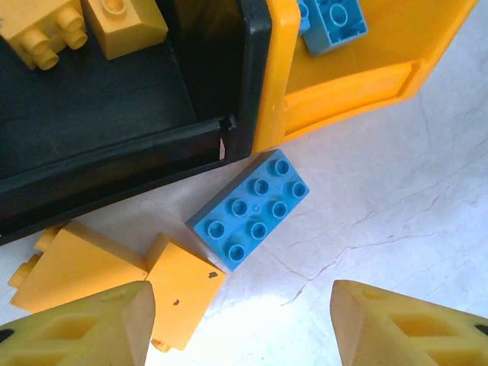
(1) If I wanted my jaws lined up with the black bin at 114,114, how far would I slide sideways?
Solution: Left: 2.5 in
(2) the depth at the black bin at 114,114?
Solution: 5.9 in
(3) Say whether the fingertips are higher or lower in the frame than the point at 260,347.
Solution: Higher
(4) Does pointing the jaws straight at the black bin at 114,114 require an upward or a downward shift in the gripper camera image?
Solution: Up
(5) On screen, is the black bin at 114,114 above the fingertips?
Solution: Yes
